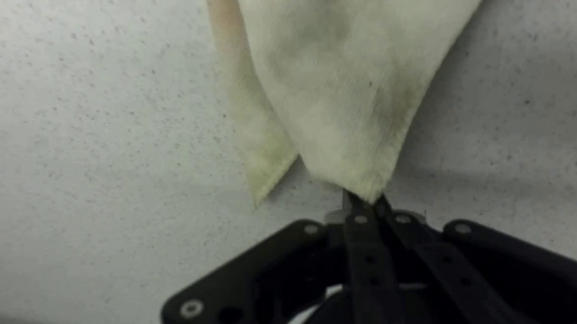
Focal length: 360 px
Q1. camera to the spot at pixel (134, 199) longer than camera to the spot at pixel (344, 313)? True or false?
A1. True

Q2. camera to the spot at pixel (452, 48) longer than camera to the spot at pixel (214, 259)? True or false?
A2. False

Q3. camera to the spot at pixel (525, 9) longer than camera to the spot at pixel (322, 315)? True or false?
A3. True

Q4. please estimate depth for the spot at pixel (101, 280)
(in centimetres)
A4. 33.3 centimetres from the camera.

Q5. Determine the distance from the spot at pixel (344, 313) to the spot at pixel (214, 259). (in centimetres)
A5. 22.1 centimetres

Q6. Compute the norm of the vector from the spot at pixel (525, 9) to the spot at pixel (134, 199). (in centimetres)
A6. It comes to 26.3 centimetres.

